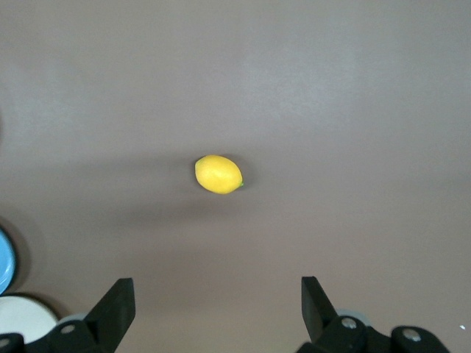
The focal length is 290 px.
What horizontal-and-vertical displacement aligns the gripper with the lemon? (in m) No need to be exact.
left: 0.02, then up: 0.03
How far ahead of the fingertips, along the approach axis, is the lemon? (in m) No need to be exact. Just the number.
0.32
